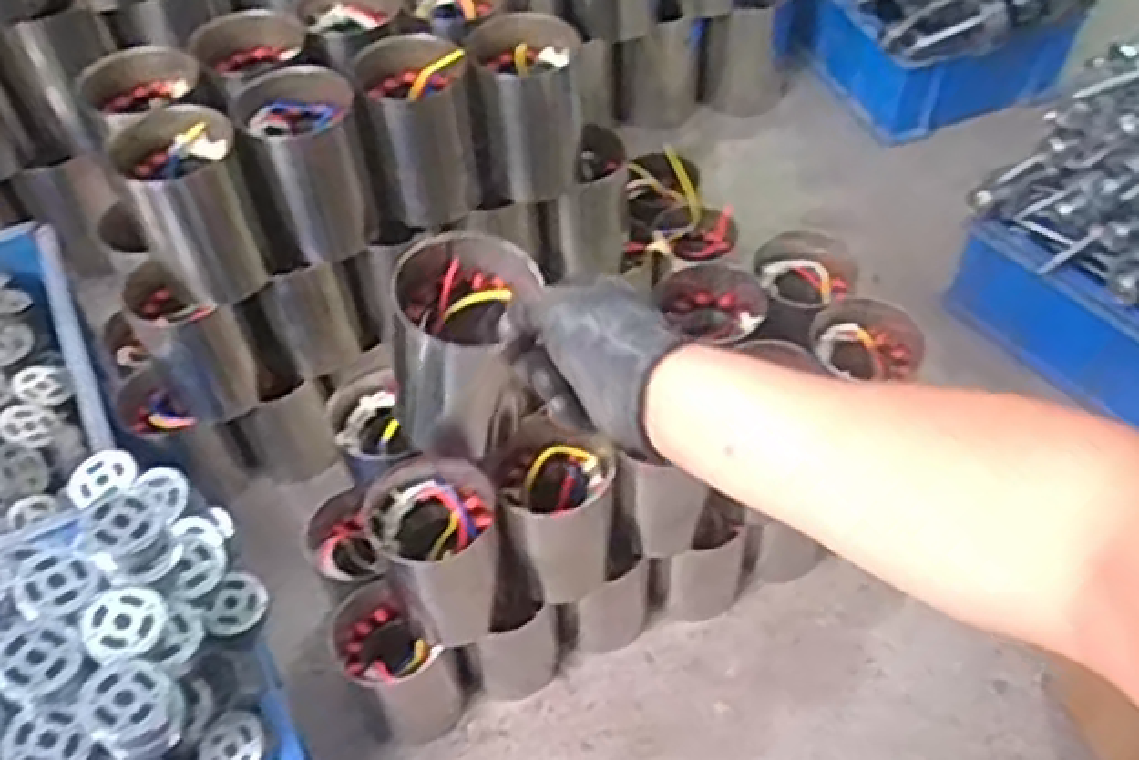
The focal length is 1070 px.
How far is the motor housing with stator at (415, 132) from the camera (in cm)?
94.1
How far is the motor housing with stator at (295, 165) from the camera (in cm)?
90.9
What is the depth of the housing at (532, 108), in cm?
94.6
